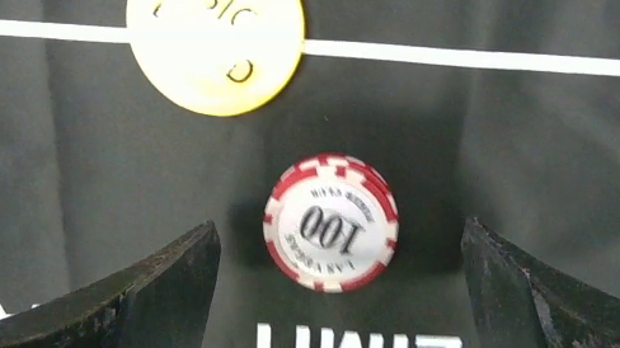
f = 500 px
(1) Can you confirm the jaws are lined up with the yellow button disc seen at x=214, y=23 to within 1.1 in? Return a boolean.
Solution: False
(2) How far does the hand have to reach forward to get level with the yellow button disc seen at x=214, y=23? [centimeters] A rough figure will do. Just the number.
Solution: 4
